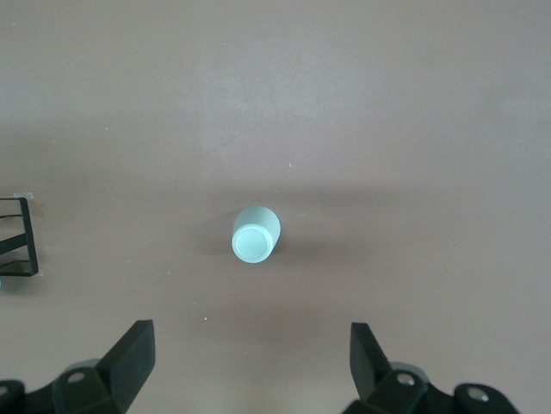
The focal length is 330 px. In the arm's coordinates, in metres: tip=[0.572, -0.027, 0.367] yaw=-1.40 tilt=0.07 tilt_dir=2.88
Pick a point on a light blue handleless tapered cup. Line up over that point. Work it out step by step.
Light blue handleless tapered cup: pixel (256, 228)
Where the gripper would land: (275, 204)
Offset right in the image ≈ -0.022 m
Offset up in the image ≈ -0.017 m
Image right, in the arm's axes = (cos(yaw), sin(yaw)) = (cos(-1.40), sin(-1.40)) = (0.170, -0.985)
Image up, in the arm's axes = (-sin(yaw), cos(yaw)) = (0.985, 0.170)
Move = offset right × image right + offset up × image up = -0.022 × (0.170, -0.985) + (-0.017) × (0.985, 0.170) = (-0.020, 0.019) m
New position = tip + move = (0.572, -0.027) + (-0.020, 0.019) = (0.552, -0.008) m
Length of the move = √((-0.020)² + 0.019²) = 0.028 m
Lined up before the move (within 0.02 m)? 0.028 ≥ 0.02, so no
